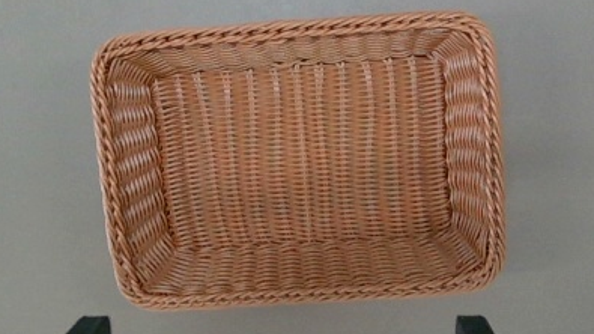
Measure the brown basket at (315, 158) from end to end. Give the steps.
Physical span: about 33.9 cm
Edges: (101, 174), (499, 149)
Span in pixels = sqrt((499 - 101)^2 + (174 - 149)^2) = 399 px
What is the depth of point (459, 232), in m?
0.547
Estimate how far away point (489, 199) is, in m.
0.497
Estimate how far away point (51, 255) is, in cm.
57.2
